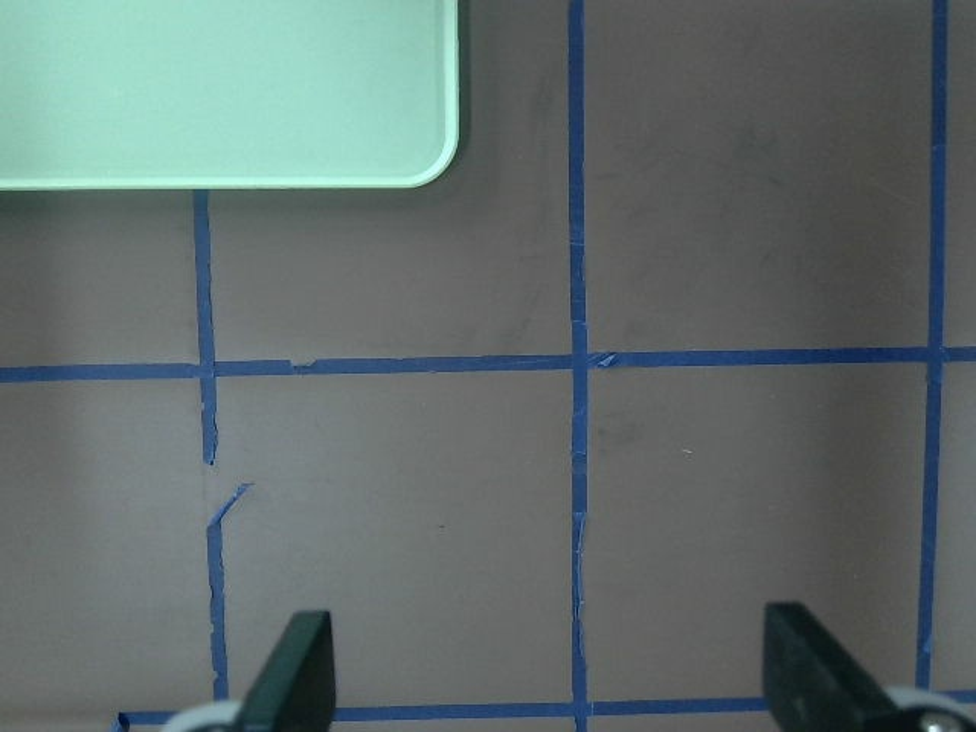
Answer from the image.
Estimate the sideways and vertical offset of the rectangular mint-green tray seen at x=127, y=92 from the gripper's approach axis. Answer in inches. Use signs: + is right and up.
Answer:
-9.6, 7.9
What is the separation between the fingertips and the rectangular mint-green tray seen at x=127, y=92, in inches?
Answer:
17.2
